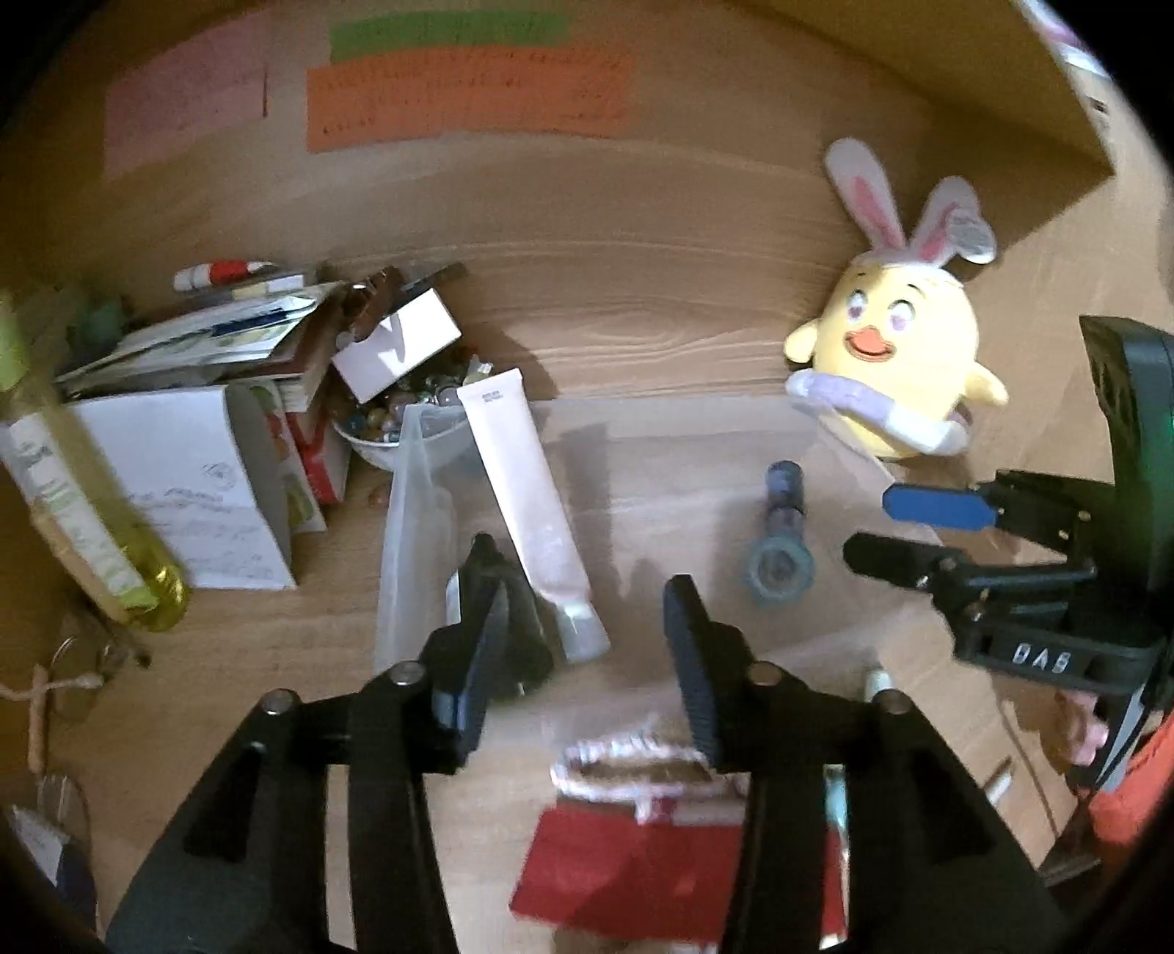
[request] Find the true width of the pale pink tube.
[reply] The span of the pale pink tube from edge to edge is 29 mm.
[request] How far away from the viewer does the pale pink tube sit?
[reply] The estimated depth of the pale pink tube from the camera is 208 mm.
